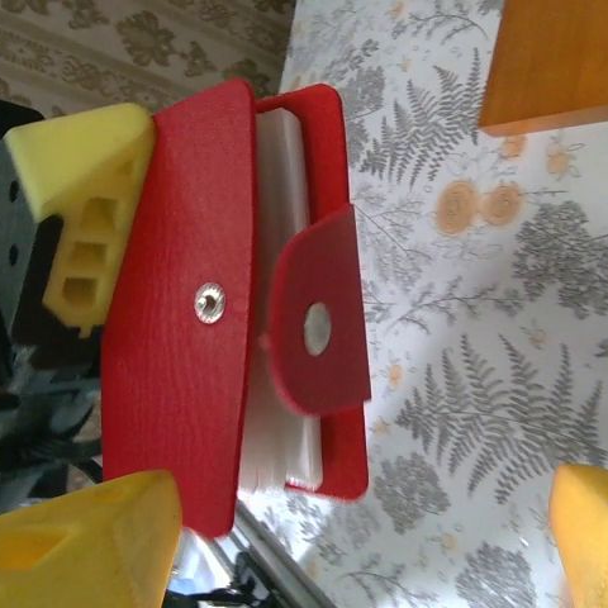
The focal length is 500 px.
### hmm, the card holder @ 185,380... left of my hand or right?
I'm going with left.

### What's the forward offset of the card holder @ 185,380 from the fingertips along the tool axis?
3.4 centimetres more.

